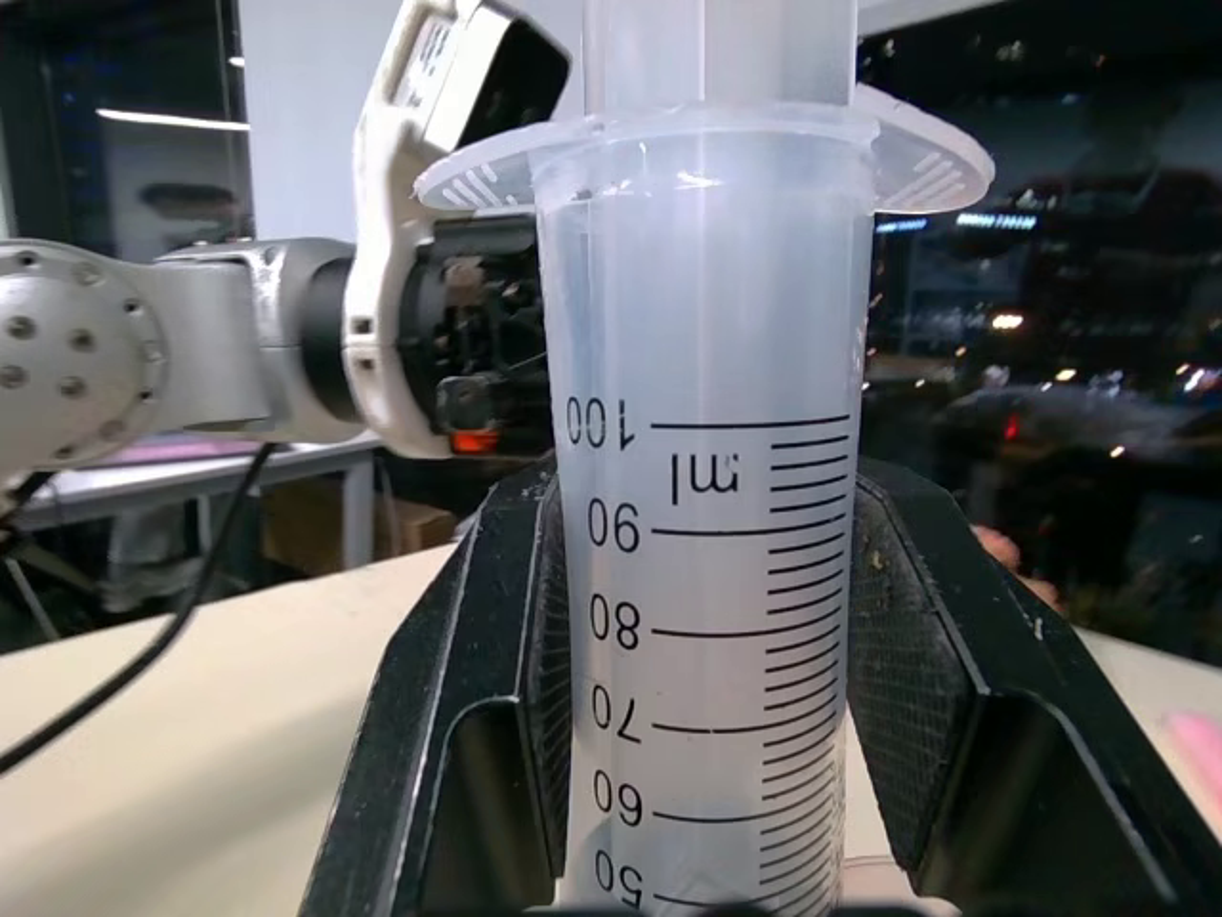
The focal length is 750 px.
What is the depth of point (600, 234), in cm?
7.1
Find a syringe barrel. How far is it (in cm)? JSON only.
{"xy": [707, 239], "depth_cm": 6.7}
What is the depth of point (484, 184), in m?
0.085
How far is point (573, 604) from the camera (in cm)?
7.9
